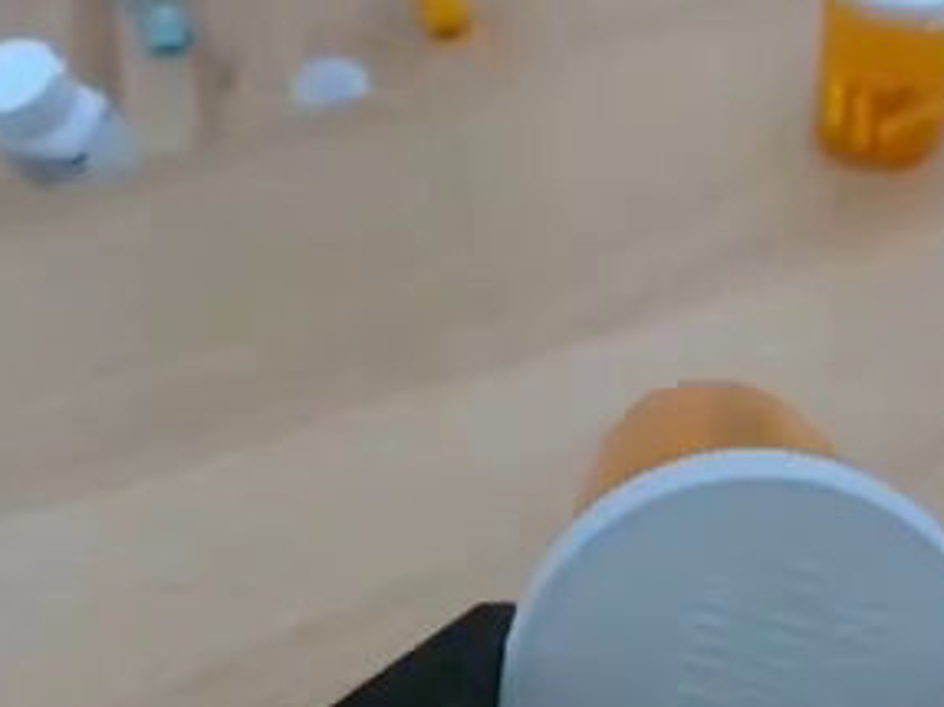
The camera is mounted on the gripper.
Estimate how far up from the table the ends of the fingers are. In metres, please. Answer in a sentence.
The fingertips are 0.139m off the table.
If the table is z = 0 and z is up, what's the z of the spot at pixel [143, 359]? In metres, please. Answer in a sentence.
Measured up from the table, the spot at pixel [143, 359] is at 0.000m.
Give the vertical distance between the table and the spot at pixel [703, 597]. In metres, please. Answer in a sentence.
Measured up from the table, the spot at pixel [703, 597] is at 0.164m.
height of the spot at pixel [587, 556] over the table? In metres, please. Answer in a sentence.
Measured up from the table, the spot at pixel [587, 556] is at 0.165m.
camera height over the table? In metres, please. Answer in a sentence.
The camera is 0.248m above the table.
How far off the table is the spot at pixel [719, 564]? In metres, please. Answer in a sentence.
Measured up from the table, the spot at pixel [719, 564] is at 0.165m.
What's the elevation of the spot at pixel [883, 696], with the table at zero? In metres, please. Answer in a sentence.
The spot at pixel [883, 696] is 0.160m above the table.
